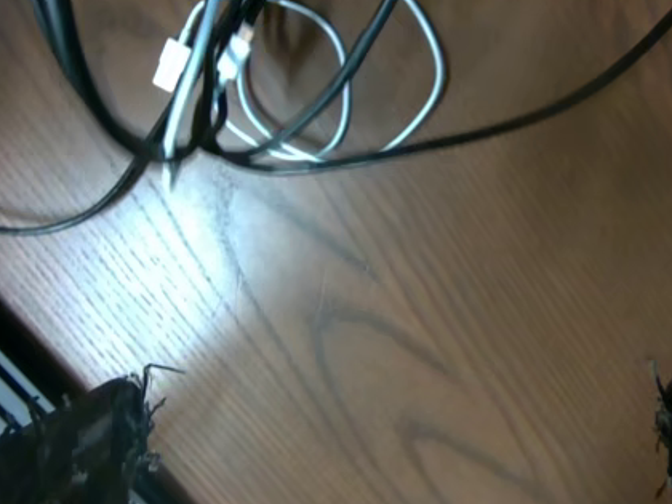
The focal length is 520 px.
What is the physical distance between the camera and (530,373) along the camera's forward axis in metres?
0.314

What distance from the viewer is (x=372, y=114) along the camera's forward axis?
0.283m

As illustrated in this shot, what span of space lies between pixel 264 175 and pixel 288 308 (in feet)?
0.266

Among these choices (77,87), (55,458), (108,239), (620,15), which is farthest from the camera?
(108,239)

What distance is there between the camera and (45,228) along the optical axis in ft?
1.065

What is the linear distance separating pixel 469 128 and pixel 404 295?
104mm

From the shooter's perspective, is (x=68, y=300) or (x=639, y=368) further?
(x=68, y=300)

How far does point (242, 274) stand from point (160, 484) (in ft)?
0.538

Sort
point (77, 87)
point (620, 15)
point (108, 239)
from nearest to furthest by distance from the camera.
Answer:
point (620, 15) → point (77, 87) → point (108, 239)

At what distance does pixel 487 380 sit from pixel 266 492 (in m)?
0.167

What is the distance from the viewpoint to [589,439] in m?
0.321

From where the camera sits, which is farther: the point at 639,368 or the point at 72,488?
the point at 639,368

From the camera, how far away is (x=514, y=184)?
0.284 m

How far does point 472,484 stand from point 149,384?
220 mm

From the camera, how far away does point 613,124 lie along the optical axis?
26.9 centimetres

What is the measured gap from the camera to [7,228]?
12.88 inches

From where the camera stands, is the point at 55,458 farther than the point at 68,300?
No

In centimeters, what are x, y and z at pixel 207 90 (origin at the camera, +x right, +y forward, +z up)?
(-7.0, 29.0, 8.9)

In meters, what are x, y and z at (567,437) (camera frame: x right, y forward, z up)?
(0.148, 0.322, -0.119)

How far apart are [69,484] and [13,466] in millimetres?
16

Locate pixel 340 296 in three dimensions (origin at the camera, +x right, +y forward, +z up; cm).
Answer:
(0.3, 31.4, -2.7)

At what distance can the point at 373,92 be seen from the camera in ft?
0.919

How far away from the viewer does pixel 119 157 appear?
307 millimetres
